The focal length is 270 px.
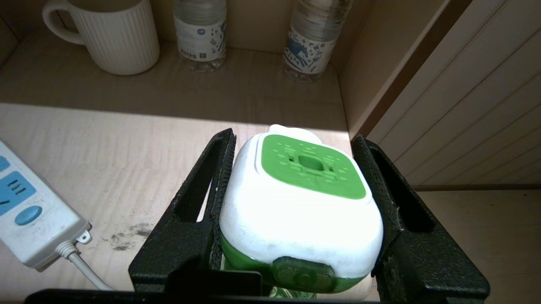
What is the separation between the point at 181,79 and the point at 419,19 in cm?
29.6

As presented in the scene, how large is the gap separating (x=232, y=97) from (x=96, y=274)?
0.833ft

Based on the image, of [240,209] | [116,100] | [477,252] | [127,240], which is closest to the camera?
[240,209]

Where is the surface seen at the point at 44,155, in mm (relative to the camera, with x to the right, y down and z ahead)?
(-245, 2, 290)

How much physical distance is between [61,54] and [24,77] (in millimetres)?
55

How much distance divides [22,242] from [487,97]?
2.996 feet

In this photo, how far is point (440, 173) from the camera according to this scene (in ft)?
3.547

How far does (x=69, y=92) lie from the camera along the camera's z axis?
34.1 centimetres

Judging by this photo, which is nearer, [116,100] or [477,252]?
[116,100]

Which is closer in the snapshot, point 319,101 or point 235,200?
point 235,200

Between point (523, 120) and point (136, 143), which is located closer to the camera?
point (136, 143)

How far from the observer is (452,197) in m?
1.242

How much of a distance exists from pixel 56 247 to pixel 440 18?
383 millimetres

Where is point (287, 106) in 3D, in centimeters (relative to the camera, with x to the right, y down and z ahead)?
(2.3, -6.7, 38.6)

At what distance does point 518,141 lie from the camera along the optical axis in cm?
88.6

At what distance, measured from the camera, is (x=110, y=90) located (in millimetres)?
352

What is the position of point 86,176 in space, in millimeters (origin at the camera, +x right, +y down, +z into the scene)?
(-194, 24, 282)

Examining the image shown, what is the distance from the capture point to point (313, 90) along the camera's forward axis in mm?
410

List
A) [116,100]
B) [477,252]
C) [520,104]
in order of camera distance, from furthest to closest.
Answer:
1. [477,252]
2. [520,104]
3. [116,100]

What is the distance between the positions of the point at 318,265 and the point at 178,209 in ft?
0.141

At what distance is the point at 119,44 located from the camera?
0.329 metres

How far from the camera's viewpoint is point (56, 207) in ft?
0.827

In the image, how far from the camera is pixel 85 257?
0.798 ft
